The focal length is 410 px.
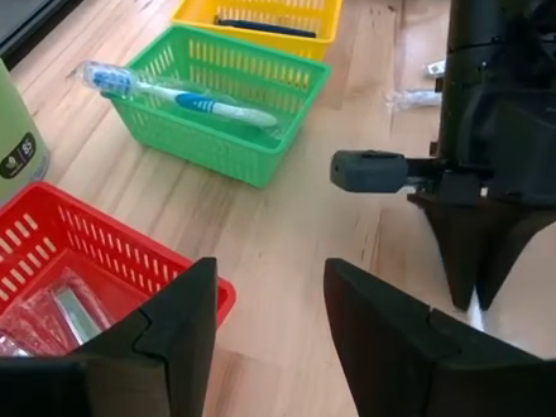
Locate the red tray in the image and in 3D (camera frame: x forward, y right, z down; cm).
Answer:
(49,287), at (25.6, -15.1, 5.2)

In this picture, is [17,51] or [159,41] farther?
[17,51]

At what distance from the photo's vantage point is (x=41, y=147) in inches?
12.17

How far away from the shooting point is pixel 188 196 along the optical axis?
0.317 metres

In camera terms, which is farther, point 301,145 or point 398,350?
point 301,145

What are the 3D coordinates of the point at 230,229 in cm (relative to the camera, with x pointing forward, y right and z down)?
(30.2, -3.6, 1.5)

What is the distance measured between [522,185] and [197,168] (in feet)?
0.736

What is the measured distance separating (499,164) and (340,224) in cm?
11.9

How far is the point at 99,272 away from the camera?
0.269 metres

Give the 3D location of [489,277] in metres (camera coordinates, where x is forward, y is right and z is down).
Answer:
(0.273, 0.133, 0.044)

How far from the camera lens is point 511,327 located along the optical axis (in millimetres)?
275

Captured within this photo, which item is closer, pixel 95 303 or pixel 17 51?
pixel 95 303

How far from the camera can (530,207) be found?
253 millimetres

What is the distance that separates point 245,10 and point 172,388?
46.3cm

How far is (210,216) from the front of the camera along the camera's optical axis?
12.13 inches

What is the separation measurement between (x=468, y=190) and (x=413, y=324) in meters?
0.197

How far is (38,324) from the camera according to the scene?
0.241 meters

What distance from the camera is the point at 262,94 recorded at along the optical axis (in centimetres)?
37.2
